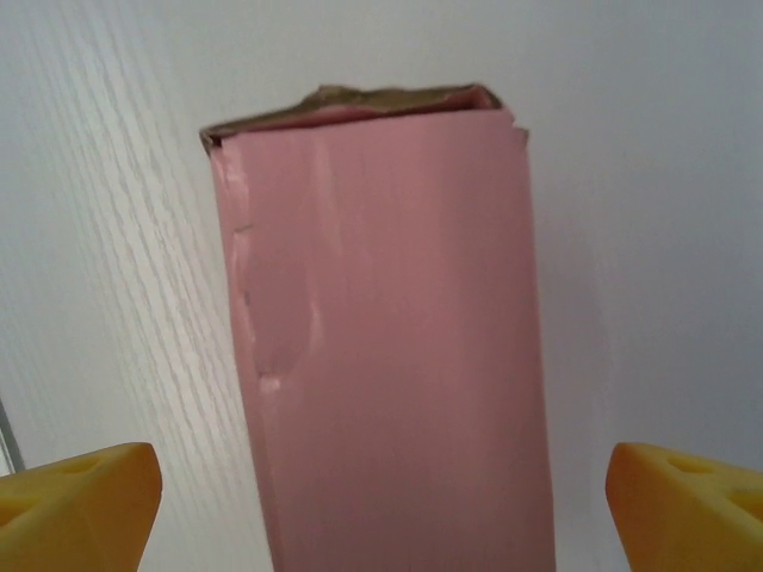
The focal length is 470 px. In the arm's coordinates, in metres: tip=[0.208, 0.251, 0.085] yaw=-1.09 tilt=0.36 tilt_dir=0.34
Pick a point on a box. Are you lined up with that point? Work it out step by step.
Box: pixel (382, 359)
Going straight down, the gripper lands at: (388, 462)
Offset right in the image ≈ -0.003 m
Offset up in the image ≈ 0.027 m
Image right, in the arm's axes = (cos(yaw), sin(yaw)) = (cos(-1.09), sin(-1.09)) = (0.462, -0.887)
Image up, in the arm's axes = (-sin(yaw), cos(yaw)) = (0.887, 0.462)
Move = offset right × image right + offset up × image up = -0.003 × (0.462, -0.887) + 0.027 × (0.887, 0.462) = (0.023, 0.015) m
Goal = tip + move = (0.208, 0.251) + (0.023, 0.015) = (0.231, 0.266) m
Distance to move = √(0.023² + 0.015²) = 0.027 m
Lined up (within 0.02 m)? 0.027 ≥ 0.02, so no
